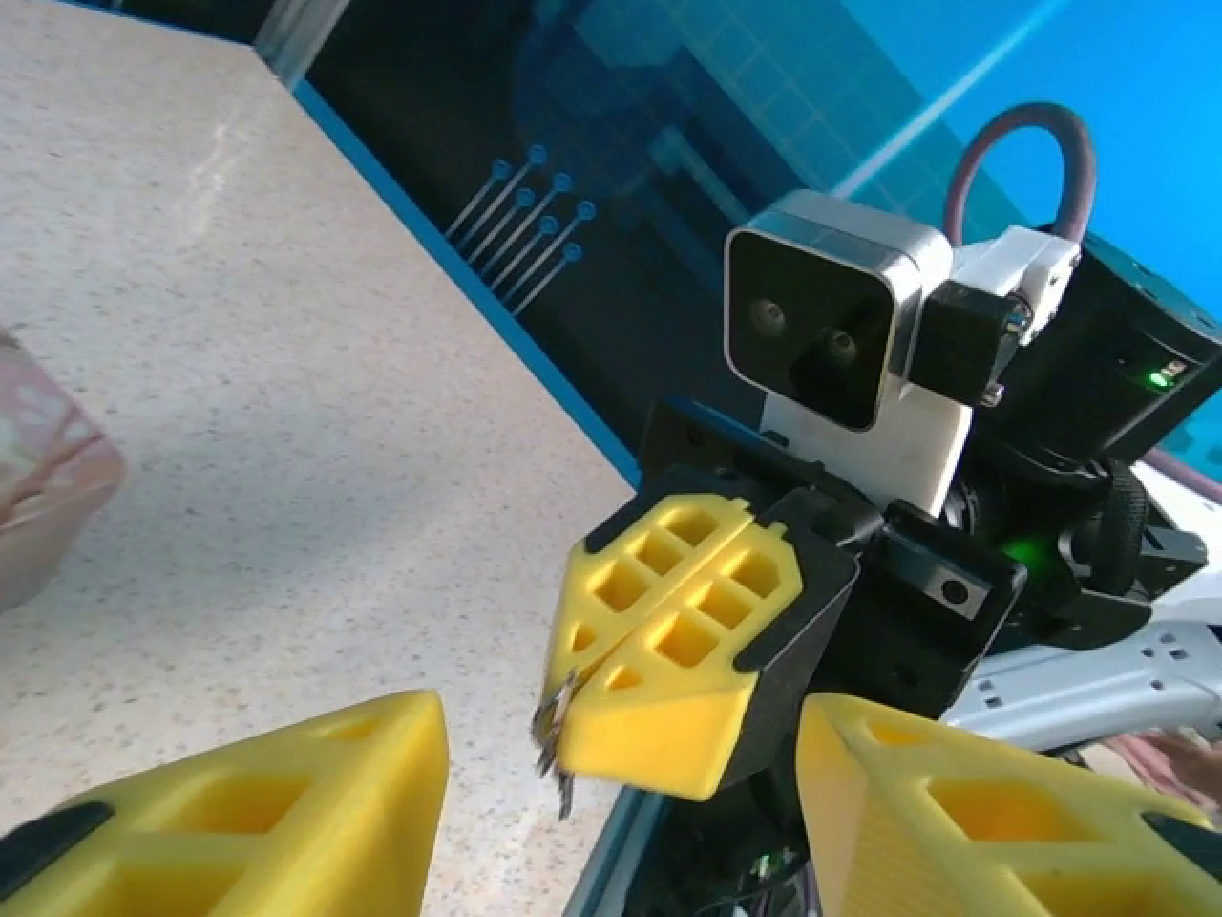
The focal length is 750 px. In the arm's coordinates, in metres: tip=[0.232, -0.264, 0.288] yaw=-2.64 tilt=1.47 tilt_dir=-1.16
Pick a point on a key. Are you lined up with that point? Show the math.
Key: at (554, 730)
Going straight down, the gripper lands: below the image
Offset right in the image ~ 0.018 m
Offset up in the image ~ 0.027 m
Image right, in the arm's axes = (cos(yaw), sin(yaw)) = (cos(-2.64), sin(-2.64)) = (-0.877, -0.481)
Image up, in the arm's axes = (-sin(yaw), cos(yaw)) = (0.481, -0.877)
Move = offset right * image right + offset up * image up = 0.018 * (-0.877, -0.481) + 0.027 * (0.481, -0.877) = (-0.003, -0.032) m
New position = tip + move = (0.232, -0.264) + (-0.003, -0.032) = (0.229, -0.296) m
Distance to move = sqrt((-0.003)**2 + (-0.032)**2) = 0.032 m
Lined up (within 0.02 m)? 0.032 >= 0.02, so no
